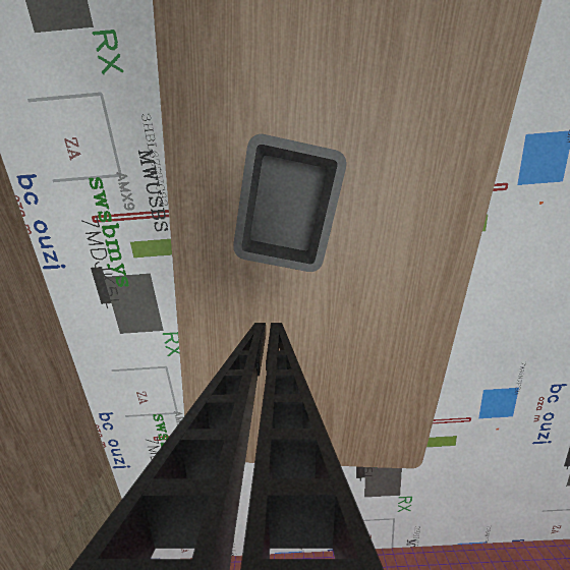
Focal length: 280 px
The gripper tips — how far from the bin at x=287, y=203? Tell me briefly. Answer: 212mm, roughly.
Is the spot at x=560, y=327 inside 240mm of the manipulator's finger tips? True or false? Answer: false
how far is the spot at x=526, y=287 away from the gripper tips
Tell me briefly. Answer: Looks like 378mm.
